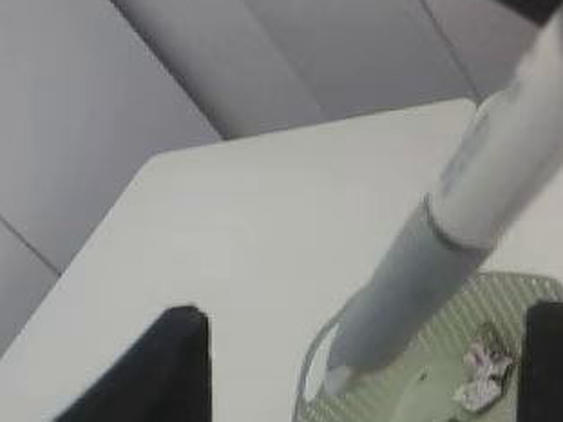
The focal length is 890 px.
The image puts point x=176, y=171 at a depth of 1304 mm.
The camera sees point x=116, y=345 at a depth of 1070 mm.
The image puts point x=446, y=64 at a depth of 1215 mm.
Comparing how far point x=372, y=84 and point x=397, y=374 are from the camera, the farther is point x=372, y=84.
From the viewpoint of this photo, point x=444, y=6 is 1135 mm away.
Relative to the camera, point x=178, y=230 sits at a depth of 1177 mm.
